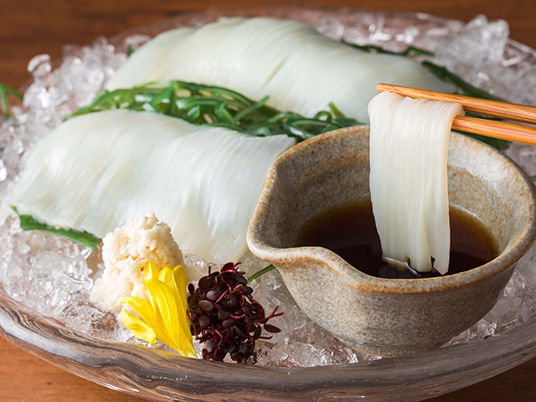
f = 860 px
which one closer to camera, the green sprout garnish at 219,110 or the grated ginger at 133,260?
The grated ginger, by the look of it.
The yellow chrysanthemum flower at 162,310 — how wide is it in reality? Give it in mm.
That'd be about 26 mm.
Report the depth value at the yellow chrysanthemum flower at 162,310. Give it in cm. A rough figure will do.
The depth is 26 cm.
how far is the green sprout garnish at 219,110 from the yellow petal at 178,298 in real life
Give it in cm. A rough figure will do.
It comes to 10 cm.
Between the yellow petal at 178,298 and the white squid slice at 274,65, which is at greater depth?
The white squid slice, by depth.
